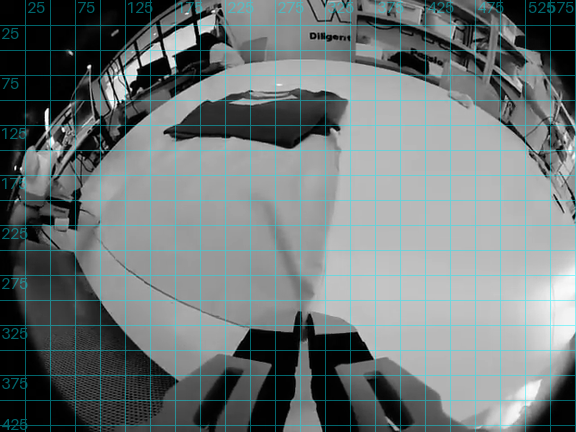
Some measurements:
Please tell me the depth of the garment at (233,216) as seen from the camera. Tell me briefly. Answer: Close to 16.6 cm.
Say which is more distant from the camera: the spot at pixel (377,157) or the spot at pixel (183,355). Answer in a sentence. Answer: It would be the spot at pixel (377,157).
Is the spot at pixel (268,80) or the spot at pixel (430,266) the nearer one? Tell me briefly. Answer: Closer: the spot at pixel (430,266)
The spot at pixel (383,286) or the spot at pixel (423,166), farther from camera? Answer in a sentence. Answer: The spot at pixel (423,166) is further away.
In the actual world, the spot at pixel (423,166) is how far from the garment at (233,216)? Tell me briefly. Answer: ~23.0 cm
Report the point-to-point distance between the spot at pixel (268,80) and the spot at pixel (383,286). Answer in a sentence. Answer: It comes to 59.6 cm.
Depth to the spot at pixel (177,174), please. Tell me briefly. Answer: Estimated at 21.2 cm.
